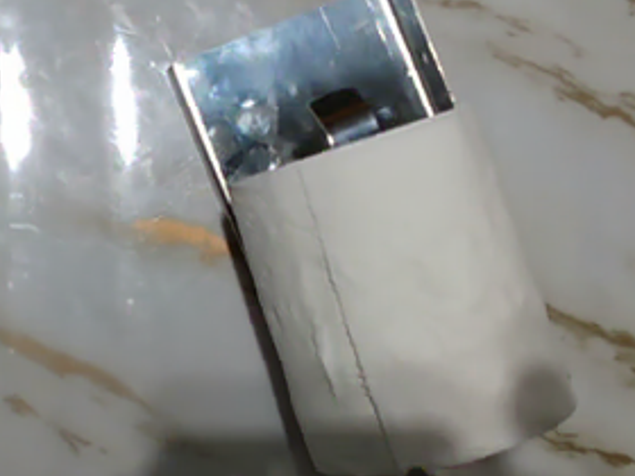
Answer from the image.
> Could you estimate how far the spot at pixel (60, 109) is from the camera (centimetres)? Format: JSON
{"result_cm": 40.4}
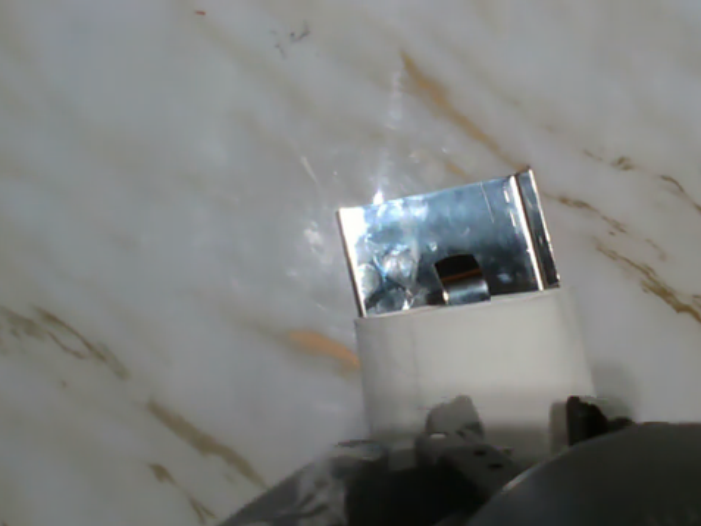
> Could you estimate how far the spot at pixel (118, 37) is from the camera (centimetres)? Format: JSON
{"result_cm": 35.7}
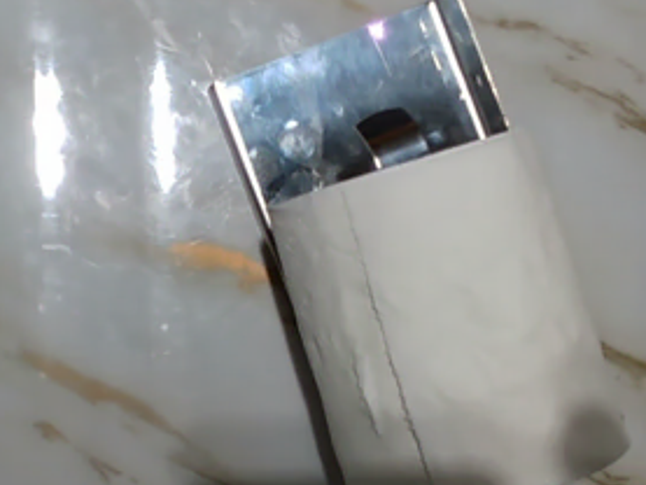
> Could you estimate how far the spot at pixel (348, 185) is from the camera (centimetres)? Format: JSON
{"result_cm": 33.3}
